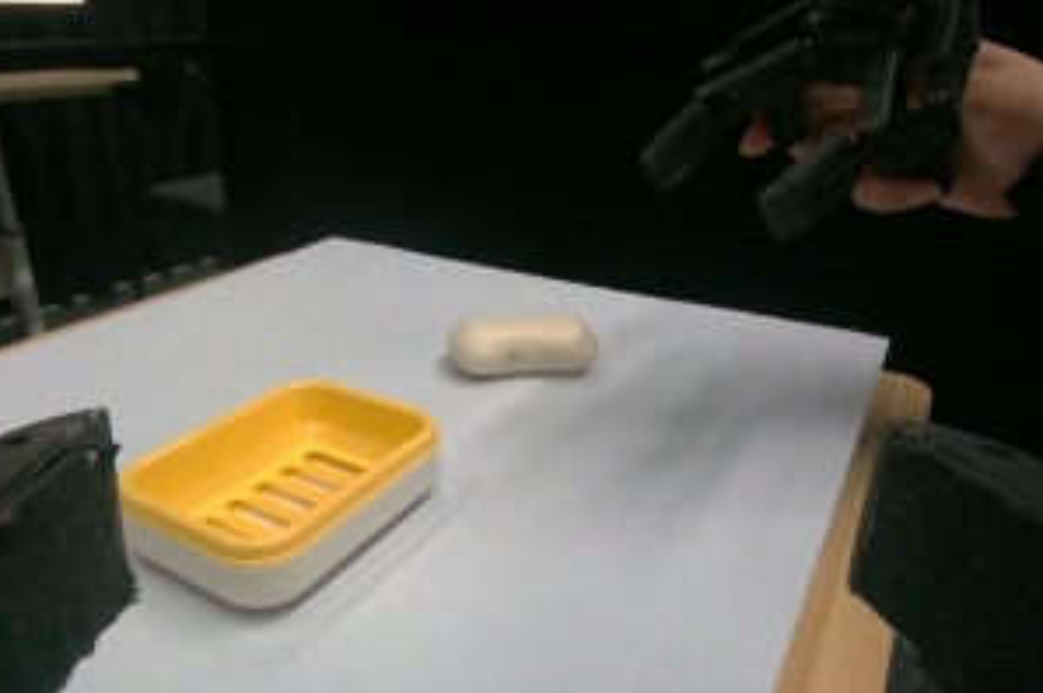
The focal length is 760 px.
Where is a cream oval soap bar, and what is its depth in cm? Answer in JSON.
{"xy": [495, 344], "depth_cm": 47.4}
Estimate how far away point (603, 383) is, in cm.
48.1
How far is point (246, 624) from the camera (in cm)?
28.8
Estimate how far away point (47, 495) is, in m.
0.079
